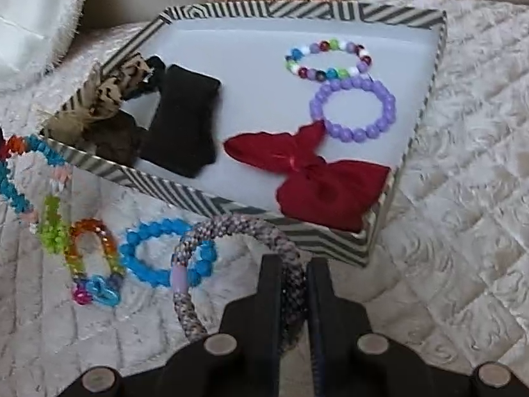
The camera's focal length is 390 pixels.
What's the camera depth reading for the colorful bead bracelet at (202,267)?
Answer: 22.4cm
